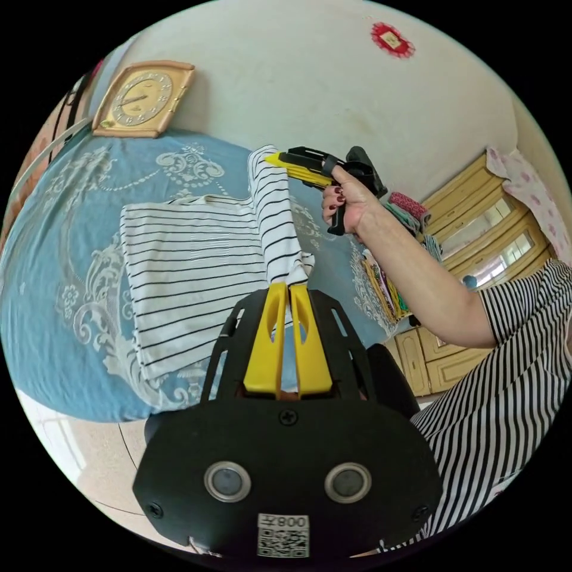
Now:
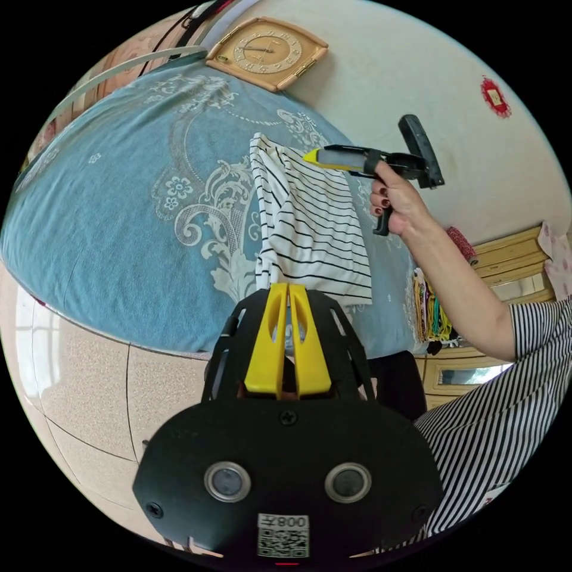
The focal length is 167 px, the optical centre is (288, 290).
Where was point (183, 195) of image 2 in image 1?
[73, 302]
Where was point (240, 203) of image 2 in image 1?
[112, 288]
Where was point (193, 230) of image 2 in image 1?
[85, 329]
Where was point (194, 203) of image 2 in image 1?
[81, 305]
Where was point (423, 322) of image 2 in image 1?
[388, 303]
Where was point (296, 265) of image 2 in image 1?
[159, 333]
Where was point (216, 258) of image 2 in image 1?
[104, 348]
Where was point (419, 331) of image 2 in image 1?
[387, 315]
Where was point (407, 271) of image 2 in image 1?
[352, 259]
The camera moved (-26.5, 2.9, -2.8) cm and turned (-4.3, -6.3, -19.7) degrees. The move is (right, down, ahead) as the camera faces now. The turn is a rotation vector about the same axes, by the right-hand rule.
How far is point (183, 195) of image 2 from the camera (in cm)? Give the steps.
In image 1: (73, 302)
Lens distortion: too large to triangulate
Depth: about 26.5 cm
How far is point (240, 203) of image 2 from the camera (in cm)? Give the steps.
In image 1: (112, 288)
Lens distortion: too large to triangulate
Depth: about 34.2 cm
